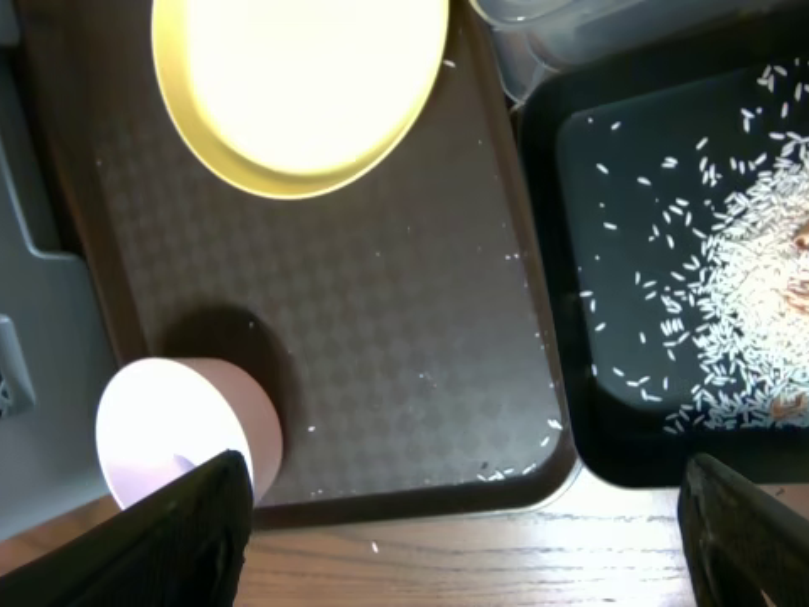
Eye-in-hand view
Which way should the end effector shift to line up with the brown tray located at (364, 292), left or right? Left
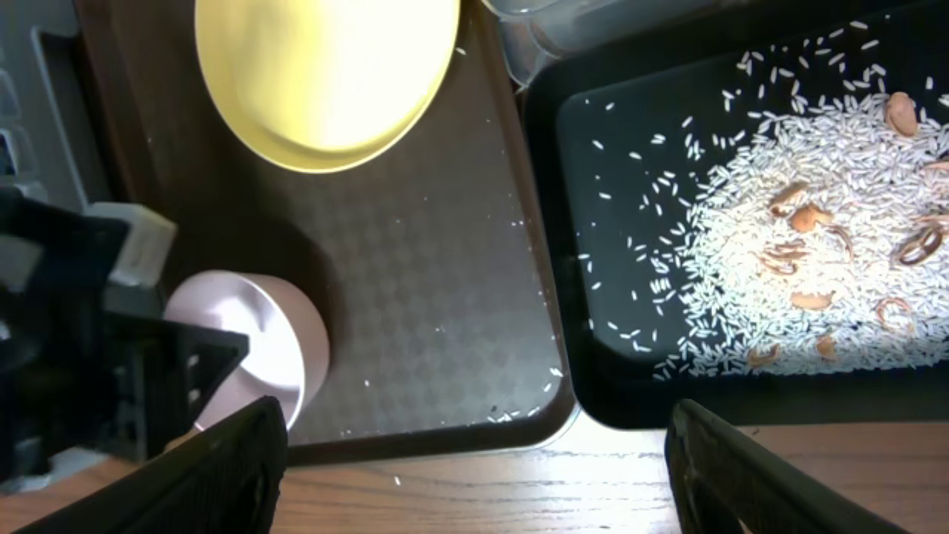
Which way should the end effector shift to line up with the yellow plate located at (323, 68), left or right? Left
